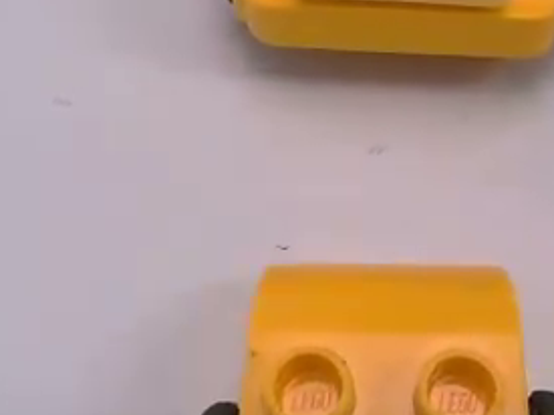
whether the studded block located at <383, 335> is farther from the viewer than the spot at pixel <448, 135> Answer: No
Say the depth of the spot at pixel <456, 140>. Roughly is fine. Answer: 13 cm
Which has the larger depth value, the spot at pixel <405, 367> or the spot at pixel <307, 244>? Answer: The spot at pixel <307, 244>
camera to the spot at pixel <236, 77> distance pls
Roughly is fine. Answer: 14 cm
How far is the spot at pixel <393, 5> from me, looking through this camera? Roughly is fine. Answer: 12 cm
What's the depth to the spot at pixel <103, 83>? Roughly is fine. Answer: 14 cm
Tell me how far it is between the spot at pixel <103, 83> and the studded block located at <383, 335>. Roughly is fine. Answer: 8 cm
